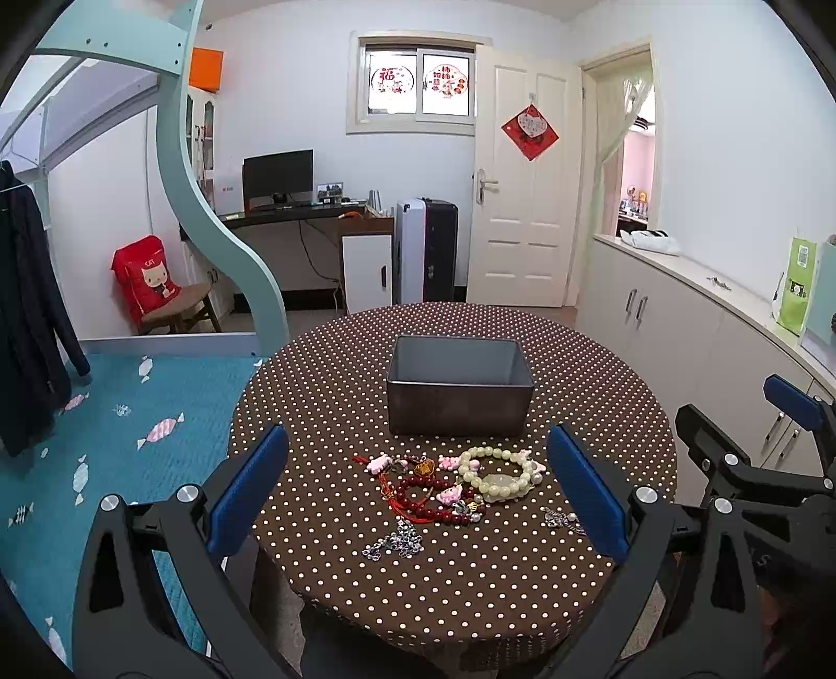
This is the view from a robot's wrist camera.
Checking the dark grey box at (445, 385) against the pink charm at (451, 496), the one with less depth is the pink charm.
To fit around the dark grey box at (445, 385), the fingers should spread 14 centimeters.
